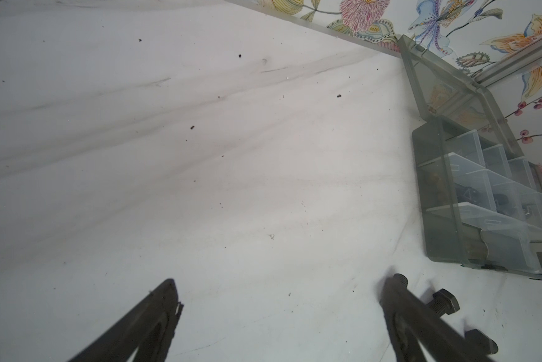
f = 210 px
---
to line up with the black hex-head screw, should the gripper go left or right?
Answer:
Right
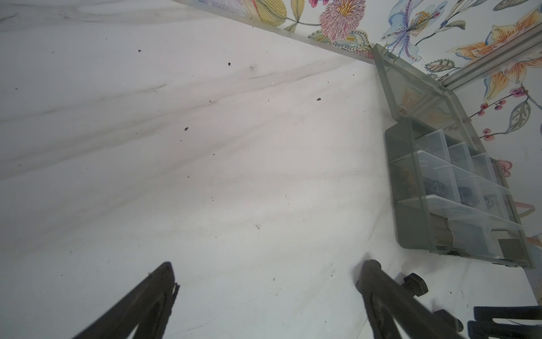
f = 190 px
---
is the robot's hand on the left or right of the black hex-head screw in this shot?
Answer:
Left
